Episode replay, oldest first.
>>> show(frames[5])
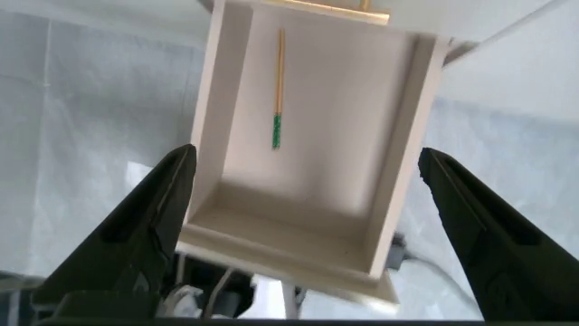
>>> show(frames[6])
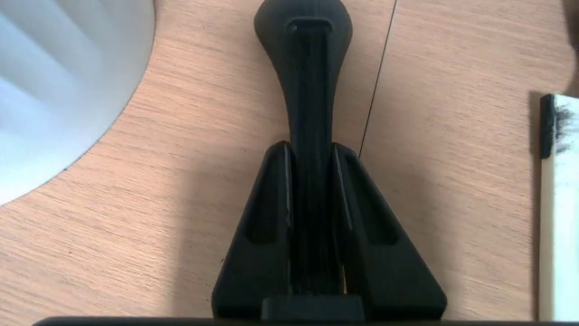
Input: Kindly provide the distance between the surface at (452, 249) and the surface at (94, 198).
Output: ~6.5in
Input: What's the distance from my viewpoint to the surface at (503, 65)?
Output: ~5.9in
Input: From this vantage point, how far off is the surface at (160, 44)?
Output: ~6.0in
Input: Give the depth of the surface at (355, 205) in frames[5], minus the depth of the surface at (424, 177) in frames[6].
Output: 17.9in
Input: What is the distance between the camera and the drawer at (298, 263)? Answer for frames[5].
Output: ~19.1in
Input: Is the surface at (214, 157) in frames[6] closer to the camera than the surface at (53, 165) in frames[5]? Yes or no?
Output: yes
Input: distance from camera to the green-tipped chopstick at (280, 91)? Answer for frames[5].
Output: ~23.7in
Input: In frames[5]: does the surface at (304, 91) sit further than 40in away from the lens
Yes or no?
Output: no
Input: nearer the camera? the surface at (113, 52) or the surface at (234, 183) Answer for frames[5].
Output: the surface at (234, 183)
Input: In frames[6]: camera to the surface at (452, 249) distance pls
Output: ~5.3in
